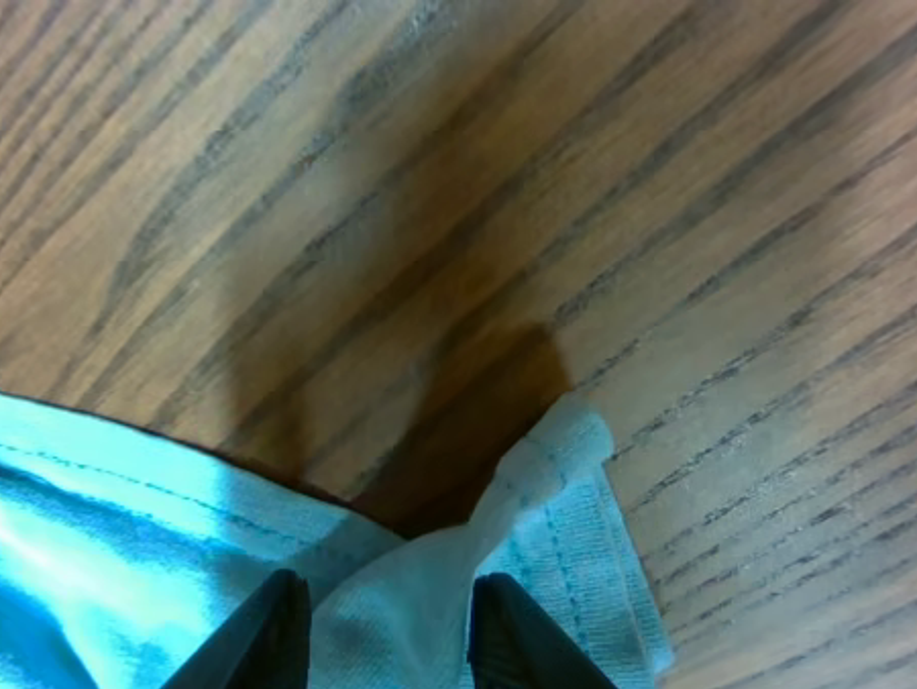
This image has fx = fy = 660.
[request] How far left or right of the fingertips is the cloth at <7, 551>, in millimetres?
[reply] left 67 millimetres
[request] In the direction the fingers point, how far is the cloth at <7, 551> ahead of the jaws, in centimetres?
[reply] 1.9 centimetres
